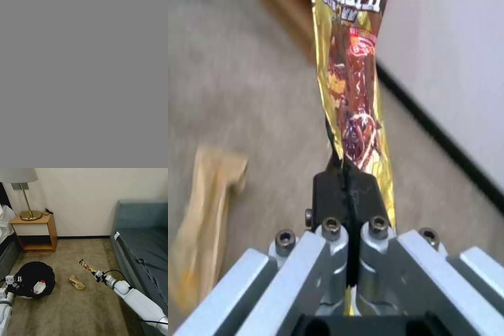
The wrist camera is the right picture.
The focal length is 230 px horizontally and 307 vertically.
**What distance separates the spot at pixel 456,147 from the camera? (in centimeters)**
I'd estimate 86.2 cm.

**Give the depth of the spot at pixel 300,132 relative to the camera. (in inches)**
Looks like 21.5 in.

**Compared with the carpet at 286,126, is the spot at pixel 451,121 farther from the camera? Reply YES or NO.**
YES.

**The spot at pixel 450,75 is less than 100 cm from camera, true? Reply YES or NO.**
YES.

